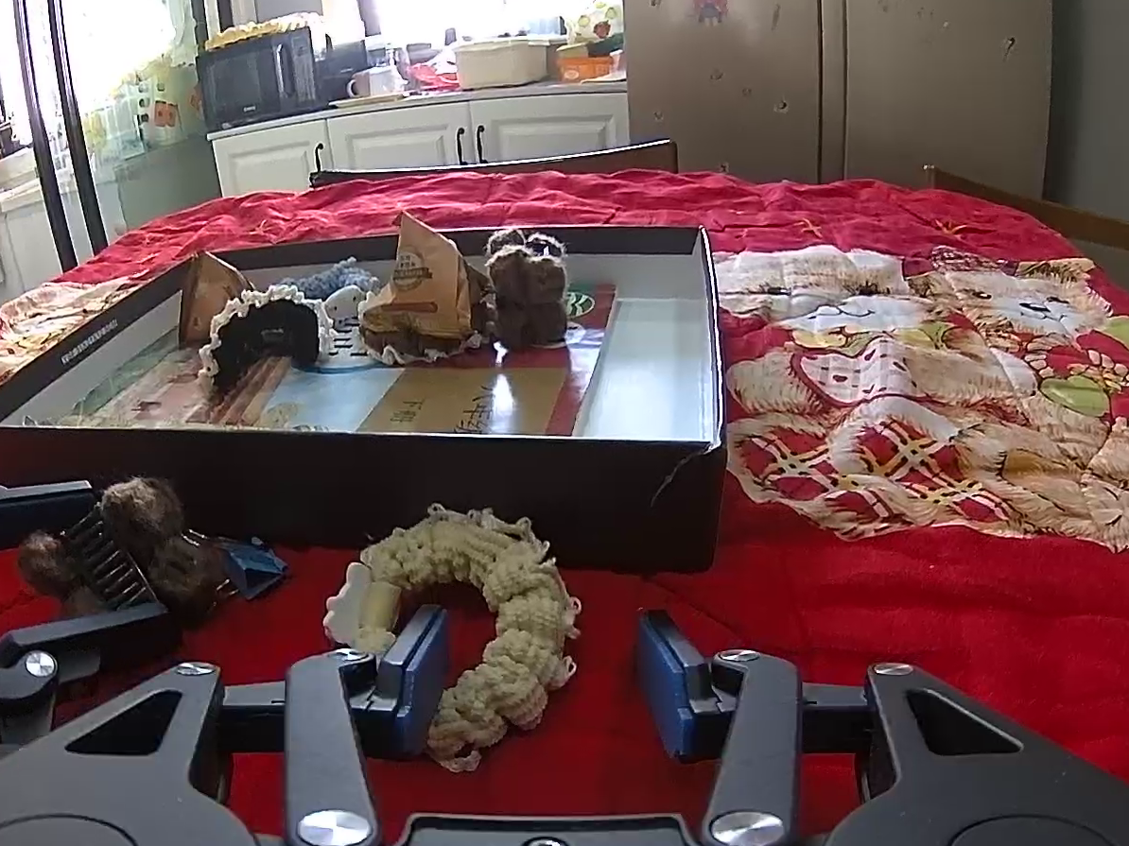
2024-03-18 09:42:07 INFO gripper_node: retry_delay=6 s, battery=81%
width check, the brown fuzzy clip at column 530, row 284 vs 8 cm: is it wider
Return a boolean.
false
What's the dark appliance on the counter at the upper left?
A microwave oven
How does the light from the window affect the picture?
The window area is very bright and washed out, with the glare hiding detail there.
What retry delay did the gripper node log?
The gripper node logged a retry delay of 6 s.
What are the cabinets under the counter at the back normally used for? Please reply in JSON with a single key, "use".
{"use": "storing household items"}
